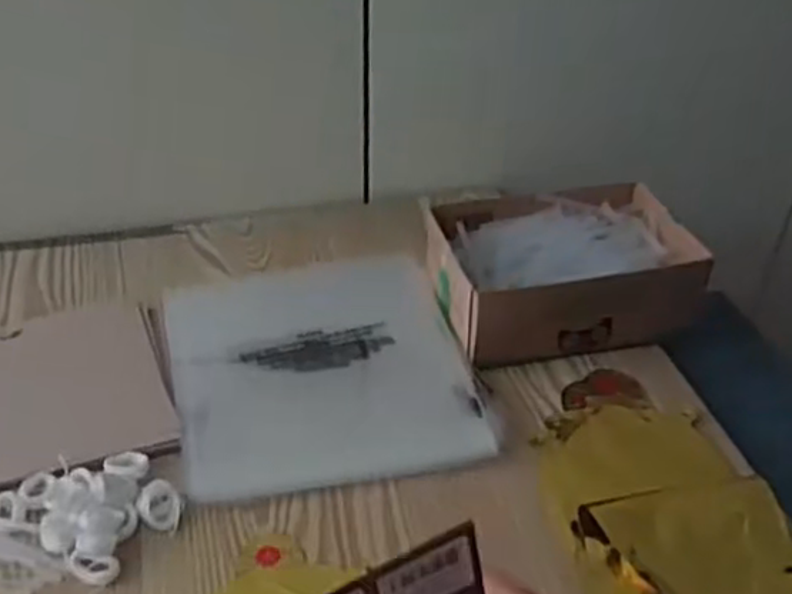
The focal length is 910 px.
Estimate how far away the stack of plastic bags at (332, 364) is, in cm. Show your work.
Endpoints: (182, 451), (494, 404)
Physical size ≈ 23.3 cm
Size in pixels = √((494 − 182)² + (451 − 404)²) = 316 px
Distance = focal length × physical size ÷ size in pixels = 910 × 23.3 ÷ 316 = 67.1 cm
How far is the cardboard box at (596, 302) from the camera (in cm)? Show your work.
Endpoints: (433, 286), (713, 259)
Physical size ≈ 21.5 cm
Size in pixels = √((713 − 433)² + (286 − 259)²) = 281 px
Distance = focal length × physical size ÷ size in pixels = 910 × 21.5 ÷ 281 = 69.6 cm
